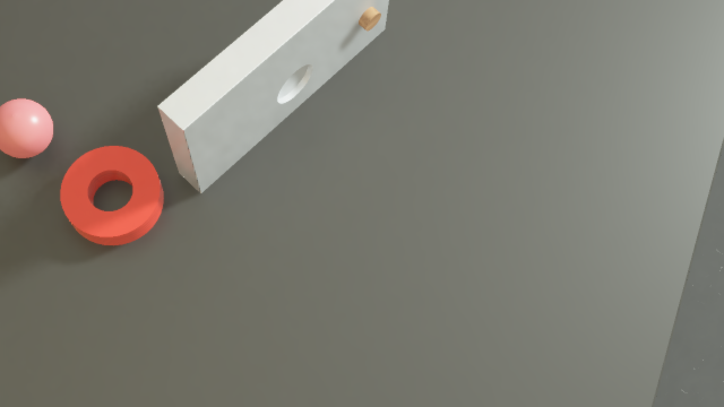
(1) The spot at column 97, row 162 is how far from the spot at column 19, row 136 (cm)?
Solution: 6 cm
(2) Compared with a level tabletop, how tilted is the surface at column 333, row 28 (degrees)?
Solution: 90°
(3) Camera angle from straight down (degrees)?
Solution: 21°
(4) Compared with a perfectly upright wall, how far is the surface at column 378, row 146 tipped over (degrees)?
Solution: 90°
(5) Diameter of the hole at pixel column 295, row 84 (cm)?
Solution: 4 cm
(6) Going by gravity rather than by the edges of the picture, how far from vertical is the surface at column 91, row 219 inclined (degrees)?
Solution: 90°
